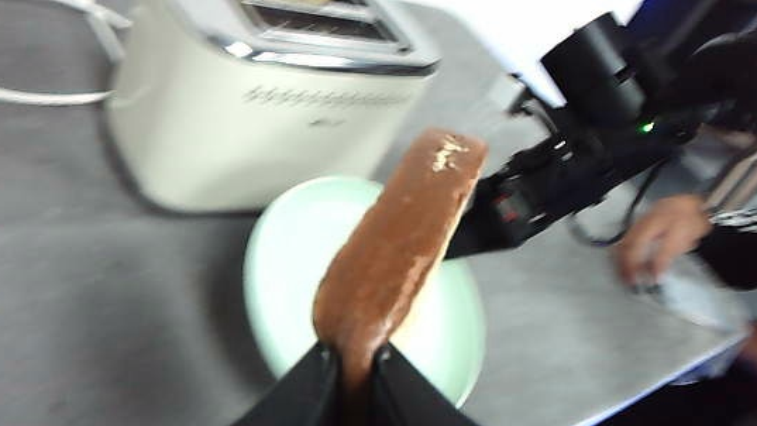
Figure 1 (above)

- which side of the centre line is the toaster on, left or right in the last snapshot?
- Left.
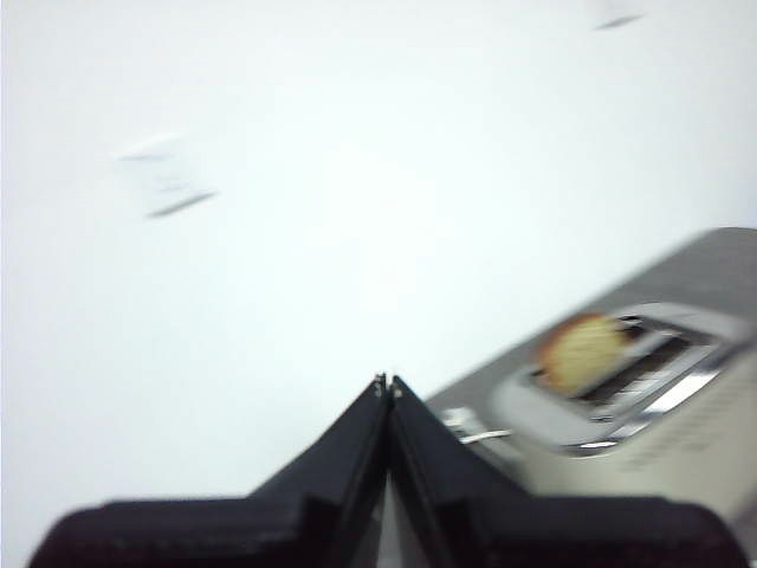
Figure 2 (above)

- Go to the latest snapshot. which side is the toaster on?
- Right.
